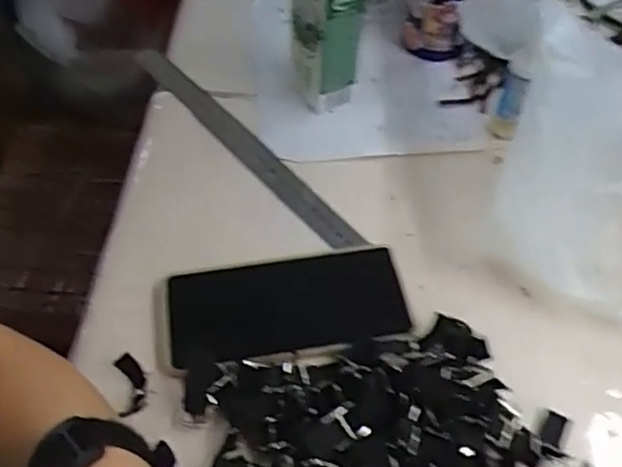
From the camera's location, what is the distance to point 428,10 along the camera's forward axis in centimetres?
57.1

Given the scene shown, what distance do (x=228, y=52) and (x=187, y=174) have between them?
0.180 m

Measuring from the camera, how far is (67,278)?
711 millimetres

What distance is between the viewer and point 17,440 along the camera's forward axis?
1.127 ft

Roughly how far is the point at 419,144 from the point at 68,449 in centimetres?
36.3

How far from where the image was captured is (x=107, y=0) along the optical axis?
1057 mm

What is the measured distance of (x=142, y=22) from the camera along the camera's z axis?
102.3 centimetres

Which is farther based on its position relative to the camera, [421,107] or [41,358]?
[421,107]

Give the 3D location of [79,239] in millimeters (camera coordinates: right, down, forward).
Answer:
(-272, 7, 754)

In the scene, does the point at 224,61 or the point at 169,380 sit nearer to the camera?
the point at 169,380

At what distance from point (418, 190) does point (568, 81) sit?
13.4cm

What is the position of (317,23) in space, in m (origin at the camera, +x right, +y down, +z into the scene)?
(0.005, -0.164, 0.502)

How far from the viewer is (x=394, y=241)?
47.2cm

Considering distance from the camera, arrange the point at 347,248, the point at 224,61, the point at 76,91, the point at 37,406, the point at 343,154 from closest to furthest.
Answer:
the point at 37,406, the point at 347,248, the point at 343,154, the point at 224,61, the point at 76,91

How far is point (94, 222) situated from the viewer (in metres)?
0.768

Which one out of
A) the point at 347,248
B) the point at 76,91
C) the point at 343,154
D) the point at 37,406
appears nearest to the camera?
the point at 37,406

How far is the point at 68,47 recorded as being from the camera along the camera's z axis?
40.57 inches

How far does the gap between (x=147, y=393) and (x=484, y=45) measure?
1.210 ft

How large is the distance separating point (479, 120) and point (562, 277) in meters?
0.177

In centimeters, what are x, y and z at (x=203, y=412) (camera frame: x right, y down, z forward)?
(-6.6, 10.9, 39.1)

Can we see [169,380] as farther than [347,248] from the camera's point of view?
No

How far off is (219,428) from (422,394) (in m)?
0.123

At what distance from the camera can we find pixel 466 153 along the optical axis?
1.738 ft
